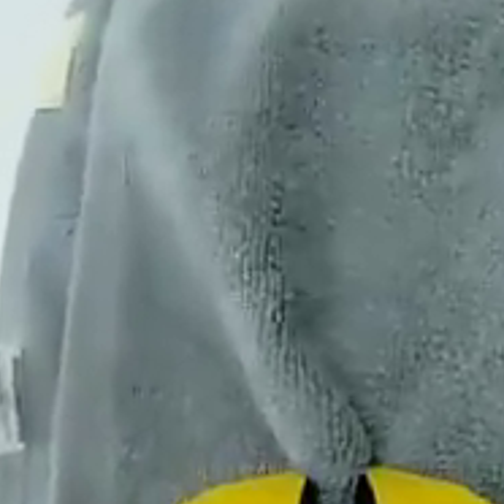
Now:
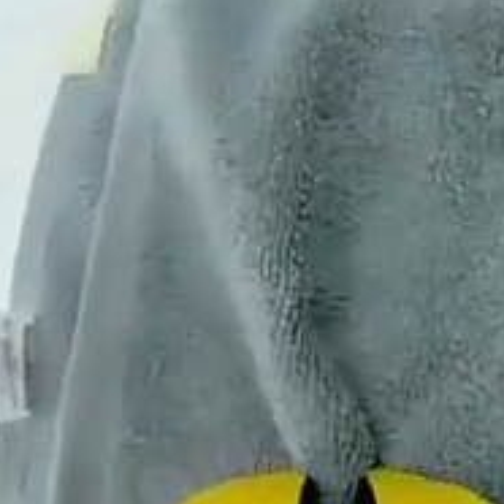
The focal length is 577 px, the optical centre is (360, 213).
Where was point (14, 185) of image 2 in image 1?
[6, 137]
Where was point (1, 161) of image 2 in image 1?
out of view
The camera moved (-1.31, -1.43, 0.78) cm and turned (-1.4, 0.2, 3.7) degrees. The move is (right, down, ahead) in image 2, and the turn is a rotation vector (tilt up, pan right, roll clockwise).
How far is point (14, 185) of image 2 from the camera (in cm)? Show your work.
In image 1: (6, 137)
Lens distortion: too large to triangulate
Estimated depth: about 17.0 cm
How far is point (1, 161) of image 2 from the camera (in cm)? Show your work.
In image 1: out of view, so can't triangulate
Estimated depth: about 17.5 cm
